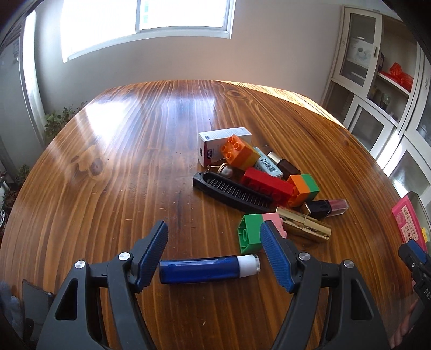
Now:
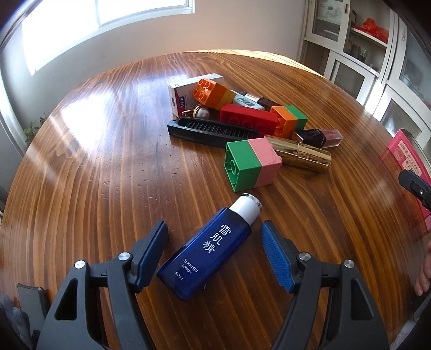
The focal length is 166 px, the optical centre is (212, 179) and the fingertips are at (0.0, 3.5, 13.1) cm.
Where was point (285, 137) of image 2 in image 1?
[296, 205]
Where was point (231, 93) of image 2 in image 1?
[255, 156]
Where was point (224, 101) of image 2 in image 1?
[248, 163]
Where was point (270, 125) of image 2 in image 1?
[284, 195]
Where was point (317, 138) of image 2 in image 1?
[323, 210]
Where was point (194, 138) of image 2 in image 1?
[215, 195]
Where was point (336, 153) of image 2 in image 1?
[338, 221]
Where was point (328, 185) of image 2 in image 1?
[322, 254]
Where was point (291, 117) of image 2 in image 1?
[305, 189]
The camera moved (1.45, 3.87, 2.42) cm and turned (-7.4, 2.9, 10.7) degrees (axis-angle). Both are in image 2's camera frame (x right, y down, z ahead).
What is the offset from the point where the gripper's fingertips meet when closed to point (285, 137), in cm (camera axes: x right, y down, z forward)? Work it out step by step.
Match in image 1: (296, 205)
Lens distortion: too large to triangulate
Depth ≈ 18.3 cm
Right of the camera ≈ 8.9 cm
Down from the camera ≈ -5.2 cm
From the fingertips = (right, down, depth) - fingertips = (8.9, -5.2, 18.3) - (0.0, 3.5, 13.1) = (8.9, -8.7, 5.2) cm
Would closing now pinch that exact spot? no
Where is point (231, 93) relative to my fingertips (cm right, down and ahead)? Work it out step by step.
Match in image 1: (255, 156)
Lens distortion: too large to triangulate
Depth ≈ 18.8 cm
Right of the camera ≈ 2.3 cm
Down from the camera ≈ -10.8 cm
From the fingertips = (right, down, depth) - fingertips = (2.3, -10.8, 18.8) - (0.0, 3.5, 13.1) = (2.3, -14.3, 5.7) cm
Would closing now pinch that exact spot? no
